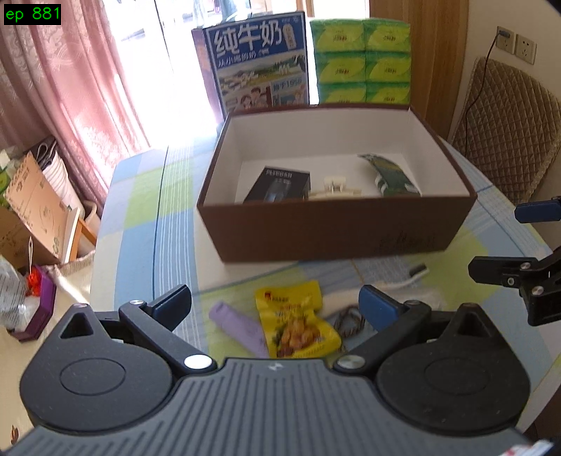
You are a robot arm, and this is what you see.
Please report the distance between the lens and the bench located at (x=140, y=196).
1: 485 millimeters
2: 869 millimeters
1
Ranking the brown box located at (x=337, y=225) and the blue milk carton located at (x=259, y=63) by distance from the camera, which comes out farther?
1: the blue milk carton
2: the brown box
1
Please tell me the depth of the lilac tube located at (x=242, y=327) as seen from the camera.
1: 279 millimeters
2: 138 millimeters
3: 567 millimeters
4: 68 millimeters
1
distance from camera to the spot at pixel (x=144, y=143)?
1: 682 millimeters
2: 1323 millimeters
2
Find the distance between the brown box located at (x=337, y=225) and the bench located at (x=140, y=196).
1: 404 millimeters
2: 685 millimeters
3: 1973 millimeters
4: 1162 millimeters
1
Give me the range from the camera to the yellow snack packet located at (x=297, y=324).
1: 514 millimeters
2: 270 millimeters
2
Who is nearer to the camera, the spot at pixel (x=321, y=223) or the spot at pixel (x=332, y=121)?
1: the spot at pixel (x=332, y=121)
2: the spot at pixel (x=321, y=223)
2
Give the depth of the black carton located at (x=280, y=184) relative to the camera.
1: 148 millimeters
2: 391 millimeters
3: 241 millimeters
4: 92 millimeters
2
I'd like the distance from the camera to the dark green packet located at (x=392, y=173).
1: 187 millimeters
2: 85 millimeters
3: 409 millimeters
3
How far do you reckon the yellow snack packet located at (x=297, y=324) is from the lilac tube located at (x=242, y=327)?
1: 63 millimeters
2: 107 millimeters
1
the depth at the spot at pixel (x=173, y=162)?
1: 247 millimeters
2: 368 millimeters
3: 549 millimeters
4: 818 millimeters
3
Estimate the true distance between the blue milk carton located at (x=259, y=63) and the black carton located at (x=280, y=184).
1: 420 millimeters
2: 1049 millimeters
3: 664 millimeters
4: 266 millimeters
4
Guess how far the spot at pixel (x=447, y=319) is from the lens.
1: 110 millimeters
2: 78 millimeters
2
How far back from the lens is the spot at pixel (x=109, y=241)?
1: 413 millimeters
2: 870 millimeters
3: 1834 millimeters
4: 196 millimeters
1
